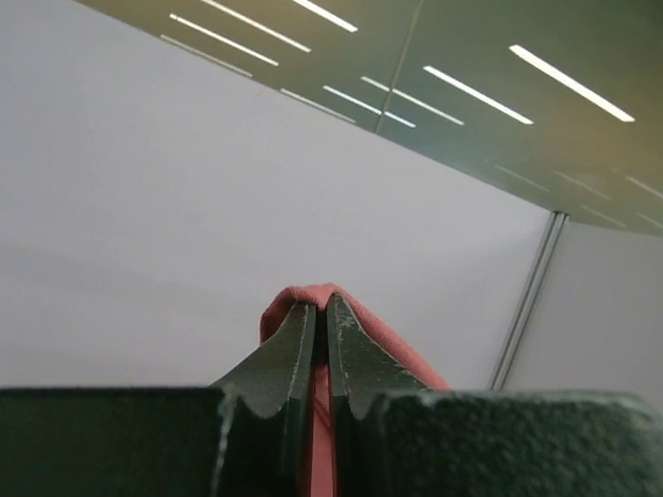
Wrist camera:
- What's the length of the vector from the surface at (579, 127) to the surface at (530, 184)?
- 21.8 cm
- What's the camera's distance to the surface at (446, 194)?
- 94.8 cm
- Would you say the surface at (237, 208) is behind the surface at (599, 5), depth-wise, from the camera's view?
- nope
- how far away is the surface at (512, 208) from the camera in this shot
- 104.0 cm
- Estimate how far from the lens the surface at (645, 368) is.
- 89.4 cm
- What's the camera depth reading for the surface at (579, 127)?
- 120.6 cm
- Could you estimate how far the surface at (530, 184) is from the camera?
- 116.2 cm
